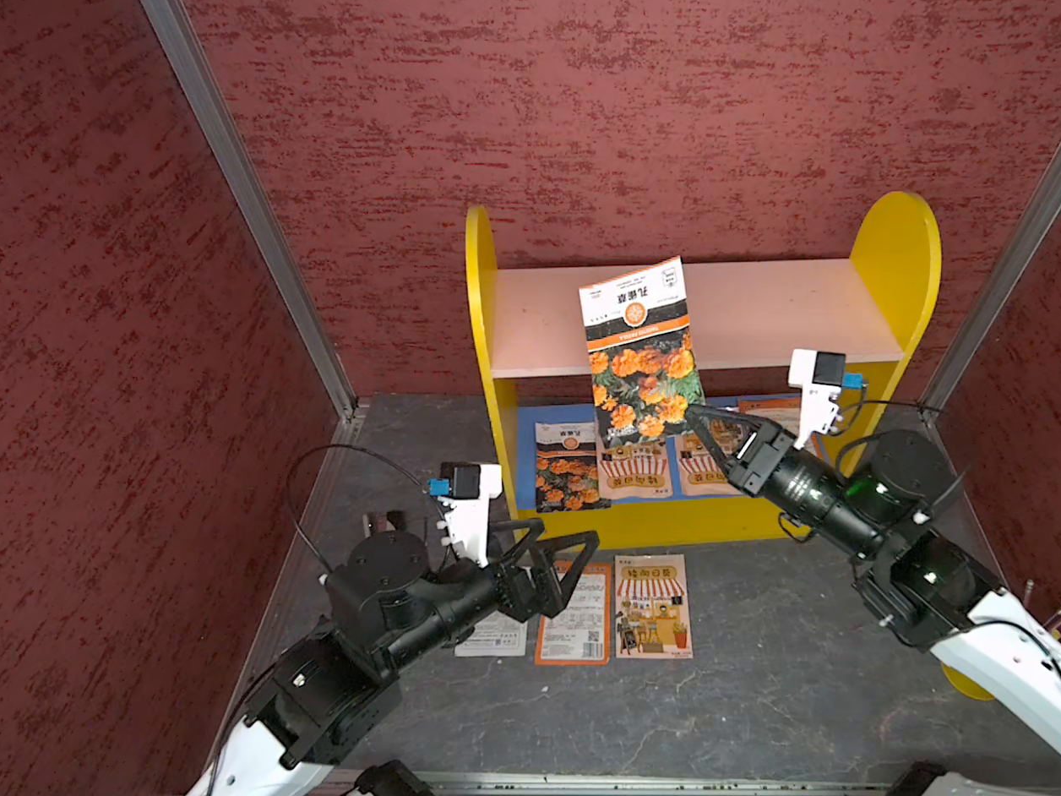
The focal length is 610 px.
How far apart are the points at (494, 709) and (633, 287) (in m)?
0.607
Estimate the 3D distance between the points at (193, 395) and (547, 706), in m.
0.639
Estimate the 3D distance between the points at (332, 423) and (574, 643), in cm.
71.1
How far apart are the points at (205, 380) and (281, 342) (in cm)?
22.2
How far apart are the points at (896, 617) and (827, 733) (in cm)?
43.8
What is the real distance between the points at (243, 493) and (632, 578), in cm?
61.2
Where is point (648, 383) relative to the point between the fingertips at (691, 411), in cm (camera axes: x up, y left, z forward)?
3.0, 4.1, 1.6
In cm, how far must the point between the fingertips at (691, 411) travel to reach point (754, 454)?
7.9
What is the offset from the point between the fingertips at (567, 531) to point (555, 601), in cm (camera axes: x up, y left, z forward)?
-5.0, 0.4, -8.7
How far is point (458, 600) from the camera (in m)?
0.522
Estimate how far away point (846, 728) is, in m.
0.844
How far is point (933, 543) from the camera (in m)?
0.515
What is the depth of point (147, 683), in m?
0.730
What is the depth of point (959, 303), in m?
1.088
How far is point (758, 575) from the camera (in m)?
1.004
